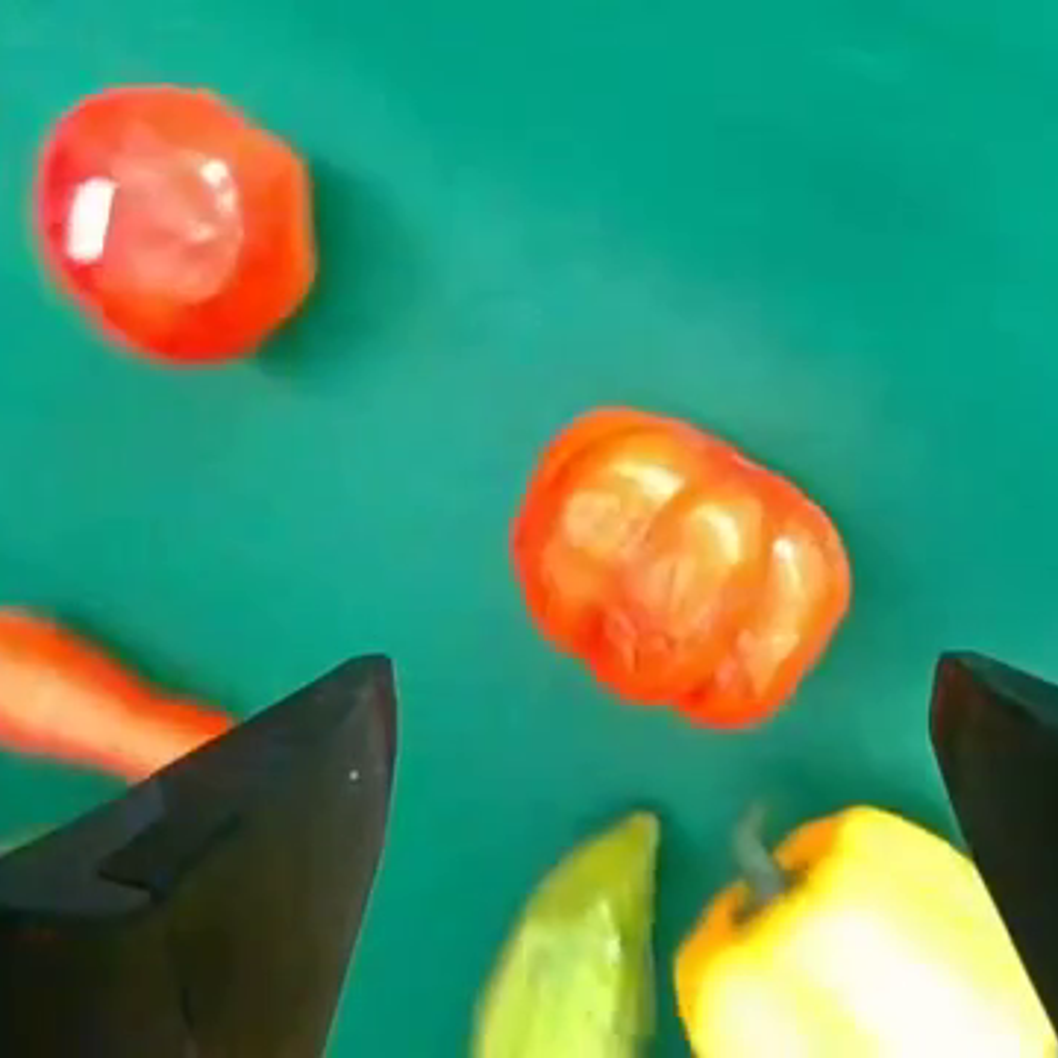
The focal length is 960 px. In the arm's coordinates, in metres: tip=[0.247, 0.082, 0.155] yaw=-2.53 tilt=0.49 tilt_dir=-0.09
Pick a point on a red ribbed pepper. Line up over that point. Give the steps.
Red ribbed pepper: pixel (680, 565)
Spot straight below the gripper: (815, 593)
Offset right in the picture ~ -0.026 m
Offset up in the picture ~ 0.007 m
Picture right, in the arm's axes = (cos(yaw), sin(yaw)) = (cos(-2.53), sin(-2.53)) = (-0.819, -0.574)
Picture up, in the arm's axes = (-sin(yaw), cos(yaw)) = (0.574, -0.819)
Move = offset right * picture right + offset up * picture up = -0.026 * (-0.819, -0.574) + 0.007 * (0.574, -0.819) = (0.025, 0.009) m
Target = tip + move = (0.247, 0.082) + (0.025, 0.009) = (0.272, 0.091) m
Distance to move = sqrt(0.025**2 + 0.009**2) = 0.027 m
Lined up before moving (within 0.02 m)? 0.027 >= 0.02, so no
